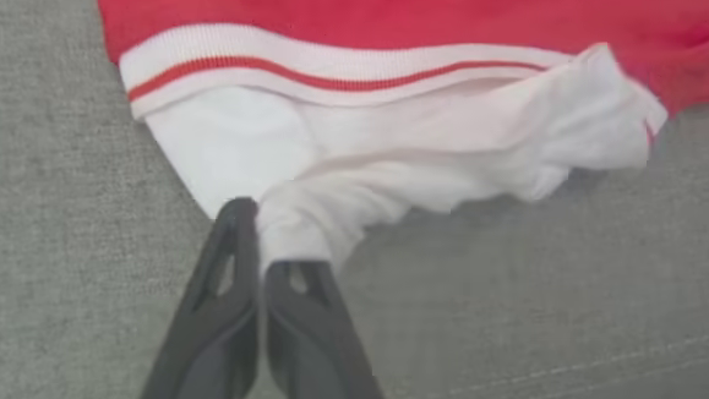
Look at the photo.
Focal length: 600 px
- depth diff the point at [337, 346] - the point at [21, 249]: -6.5 cm.
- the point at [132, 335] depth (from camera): 14.2 cm.
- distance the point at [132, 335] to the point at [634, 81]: 16.3 cm.
